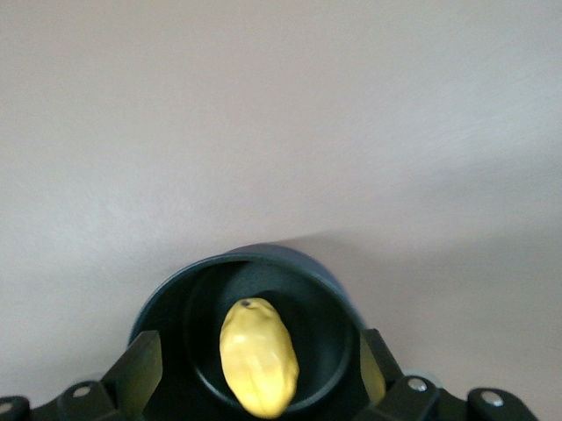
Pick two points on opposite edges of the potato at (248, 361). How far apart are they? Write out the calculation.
True size ≈ 5.6 cm
Edge pixels: (222, 369), (293, 348)
Size in pixels = √((293 − 222)² + (369 − 348)²) = 74 px
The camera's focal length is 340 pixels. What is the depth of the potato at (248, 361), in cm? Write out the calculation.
Depth = focal length × true size ÷ size in pixels = 340 × 5.6 ÷ 74 = 25.7 cm
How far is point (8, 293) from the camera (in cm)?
33.5
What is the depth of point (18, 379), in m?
0.338
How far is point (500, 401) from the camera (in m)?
0.093
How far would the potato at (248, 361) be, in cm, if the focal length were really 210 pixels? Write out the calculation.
Depth = focal length × true size ÷ size in pixels = 210 × 5.6 ÷ 74 = 15.9 cm
